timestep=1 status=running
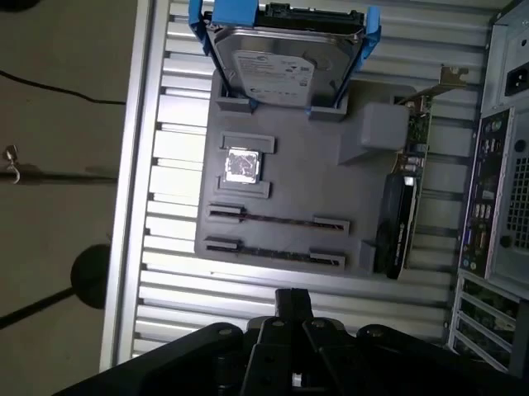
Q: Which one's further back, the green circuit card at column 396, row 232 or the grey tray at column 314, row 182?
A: the grey tray
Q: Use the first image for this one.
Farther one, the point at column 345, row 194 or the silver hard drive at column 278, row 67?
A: the point at column 345, row 194
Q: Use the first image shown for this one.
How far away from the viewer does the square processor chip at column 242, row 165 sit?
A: approx. 33.9 centimeters
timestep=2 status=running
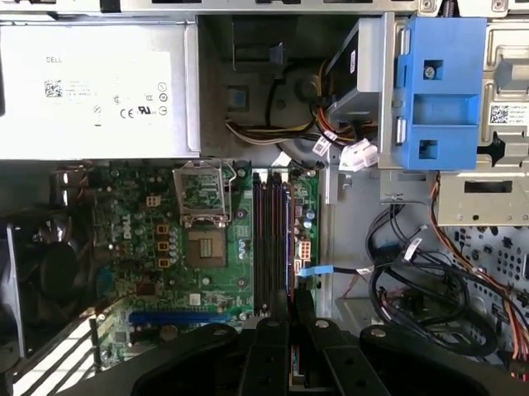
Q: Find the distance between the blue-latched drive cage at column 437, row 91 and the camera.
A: approx. 17.7 centimeters
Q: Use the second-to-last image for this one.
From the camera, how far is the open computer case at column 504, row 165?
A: approx. 28.7 centimeters
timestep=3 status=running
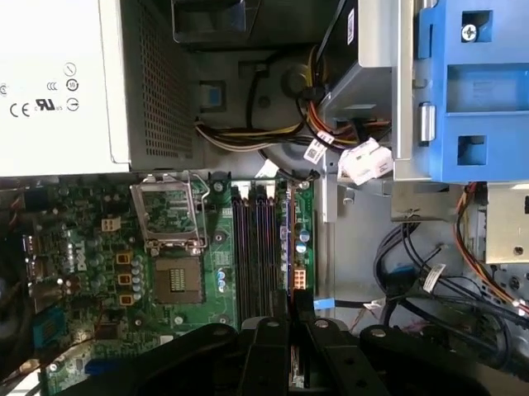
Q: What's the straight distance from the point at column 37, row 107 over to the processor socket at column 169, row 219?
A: approx. 15.9 centimeters
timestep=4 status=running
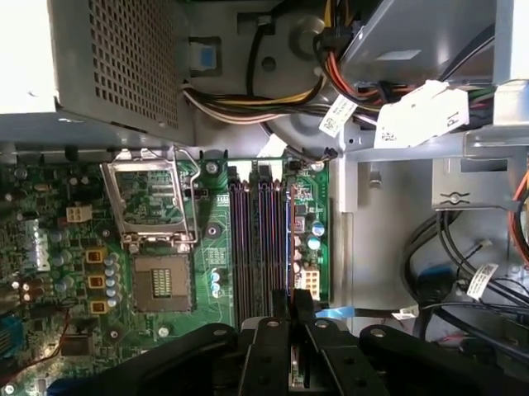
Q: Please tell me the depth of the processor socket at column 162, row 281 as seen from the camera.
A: approx. 23.0 centimeters
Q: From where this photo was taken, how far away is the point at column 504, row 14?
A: approx. 7.3 centimeters
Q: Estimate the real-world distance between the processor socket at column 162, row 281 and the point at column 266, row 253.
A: approx. 7.7 centimeters
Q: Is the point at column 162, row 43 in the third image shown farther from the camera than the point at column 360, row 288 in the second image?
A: no
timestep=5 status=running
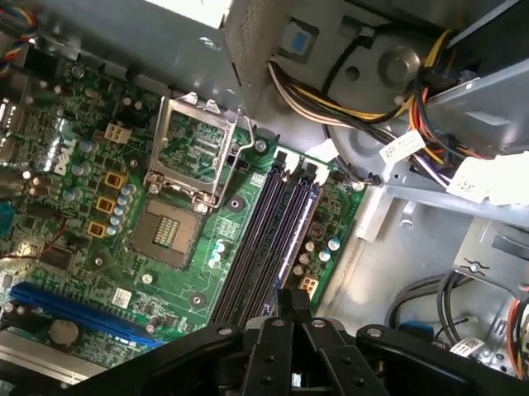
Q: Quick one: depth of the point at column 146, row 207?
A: approx. 22.4 centimeters
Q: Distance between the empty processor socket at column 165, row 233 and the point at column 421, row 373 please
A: approx. 18.0 centimeters
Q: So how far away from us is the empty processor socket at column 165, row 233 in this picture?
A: approx. 22.8 centimeters
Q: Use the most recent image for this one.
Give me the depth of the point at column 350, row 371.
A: approx. 8.4 centimeters
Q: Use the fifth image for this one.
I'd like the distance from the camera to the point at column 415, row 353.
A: approx. 9.5 centimeters
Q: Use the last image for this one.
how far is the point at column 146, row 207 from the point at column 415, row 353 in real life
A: approx. 18.5 centimeters
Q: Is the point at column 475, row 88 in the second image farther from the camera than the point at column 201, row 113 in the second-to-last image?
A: no
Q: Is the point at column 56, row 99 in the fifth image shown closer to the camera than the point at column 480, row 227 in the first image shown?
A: yes
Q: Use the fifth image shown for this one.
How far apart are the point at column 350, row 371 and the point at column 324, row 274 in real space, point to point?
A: approx. 14.9 centimeters
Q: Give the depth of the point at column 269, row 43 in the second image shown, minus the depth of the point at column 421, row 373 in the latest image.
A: 9.6 centimeters
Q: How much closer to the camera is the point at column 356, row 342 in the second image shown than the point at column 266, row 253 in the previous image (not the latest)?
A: 11.9 centimeters
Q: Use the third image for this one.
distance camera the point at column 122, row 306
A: approx. 28.7 centimeters
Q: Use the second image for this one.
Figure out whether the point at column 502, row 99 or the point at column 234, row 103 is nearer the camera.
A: the point at column 502, row 99
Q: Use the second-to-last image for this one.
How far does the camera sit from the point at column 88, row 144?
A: approx. 18.4 centimeters
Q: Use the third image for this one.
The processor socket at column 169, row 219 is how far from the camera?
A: approx. 27.8 centimeters
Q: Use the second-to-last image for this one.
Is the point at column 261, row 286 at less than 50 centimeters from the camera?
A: yes
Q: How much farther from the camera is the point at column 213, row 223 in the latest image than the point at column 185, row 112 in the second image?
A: 3.7 centimeters
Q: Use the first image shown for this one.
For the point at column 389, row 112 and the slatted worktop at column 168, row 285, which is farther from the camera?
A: the slatted worktop at column 168, row 285
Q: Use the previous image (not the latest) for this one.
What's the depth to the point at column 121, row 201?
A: approx. 21.2 centimeters
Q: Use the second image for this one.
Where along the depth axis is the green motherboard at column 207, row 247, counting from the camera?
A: approx. 34.8 centimeters
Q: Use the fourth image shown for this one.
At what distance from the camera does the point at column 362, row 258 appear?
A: approx. 24.5 centimeters
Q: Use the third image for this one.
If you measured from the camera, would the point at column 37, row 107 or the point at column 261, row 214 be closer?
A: the point at column 37, row 107
